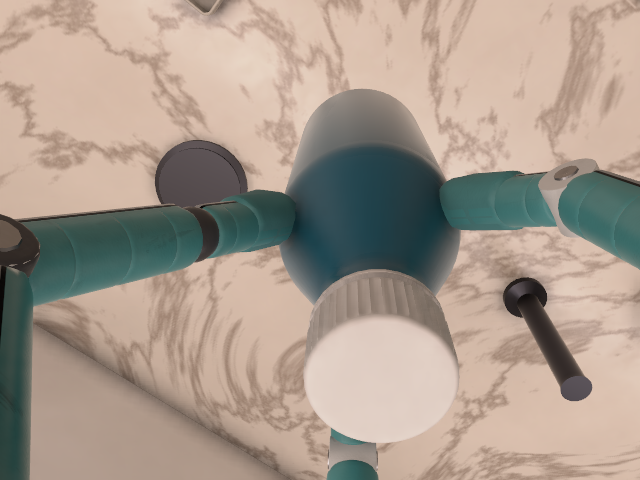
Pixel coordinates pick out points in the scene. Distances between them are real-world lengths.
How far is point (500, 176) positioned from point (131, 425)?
28.65 inches

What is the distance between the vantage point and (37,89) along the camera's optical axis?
673mm

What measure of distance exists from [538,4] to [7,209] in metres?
0.655

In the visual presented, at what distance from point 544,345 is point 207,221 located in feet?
1.896

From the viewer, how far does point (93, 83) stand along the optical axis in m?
0.668

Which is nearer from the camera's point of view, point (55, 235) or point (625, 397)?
point (55, 235)

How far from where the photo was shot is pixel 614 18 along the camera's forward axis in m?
0.618

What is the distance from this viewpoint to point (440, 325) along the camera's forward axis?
116 millimetres

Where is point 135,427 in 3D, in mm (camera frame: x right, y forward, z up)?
(-238, 768, -242)

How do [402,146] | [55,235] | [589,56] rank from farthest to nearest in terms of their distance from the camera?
1. [589,56]
2. [402,146]
3. [55,235]

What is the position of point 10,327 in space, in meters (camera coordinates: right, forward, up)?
(-0.040, 0.076, -0.011)

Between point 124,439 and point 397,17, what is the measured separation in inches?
23.37

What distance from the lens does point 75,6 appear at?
63.6 centimetres

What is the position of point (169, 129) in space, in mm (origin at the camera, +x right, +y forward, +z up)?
(-173, 684, 127)

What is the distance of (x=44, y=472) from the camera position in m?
0.642

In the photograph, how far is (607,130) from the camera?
26.10 inches

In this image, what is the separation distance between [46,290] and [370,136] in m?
0.110

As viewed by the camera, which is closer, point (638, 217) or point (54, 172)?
point (638, 217)

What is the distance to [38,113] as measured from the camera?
684mm

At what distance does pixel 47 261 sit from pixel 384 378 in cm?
6.3

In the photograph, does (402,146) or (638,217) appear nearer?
(638,217)

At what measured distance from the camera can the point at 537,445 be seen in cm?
83.9

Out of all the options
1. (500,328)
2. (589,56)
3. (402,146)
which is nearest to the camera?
(402,146)
